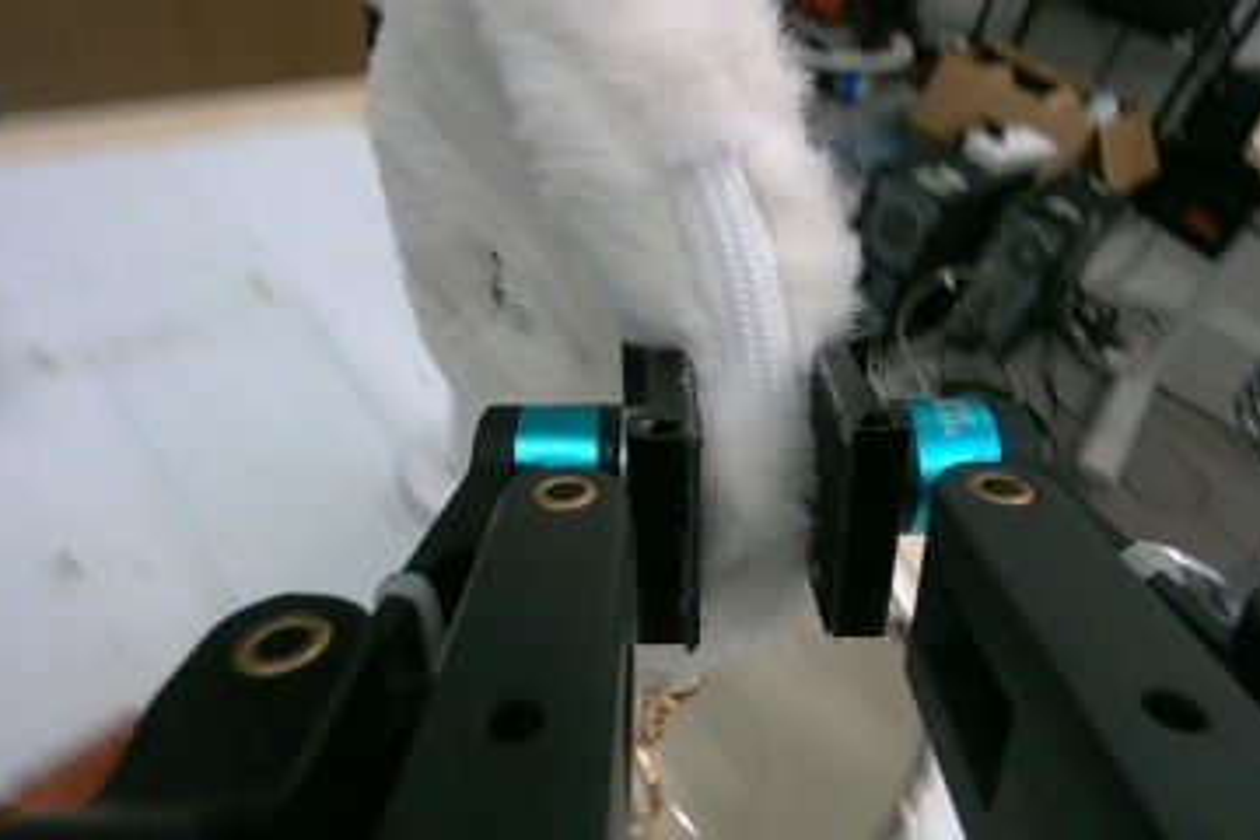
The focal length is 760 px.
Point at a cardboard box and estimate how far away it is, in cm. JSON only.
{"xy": [992, 89], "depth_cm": 221.6}
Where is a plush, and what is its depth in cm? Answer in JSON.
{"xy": [610, 180], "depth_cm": 9.8}
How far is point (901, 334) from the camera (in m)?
1.589
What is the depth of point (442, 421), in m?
0.356
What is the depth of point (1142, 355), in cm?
172.2
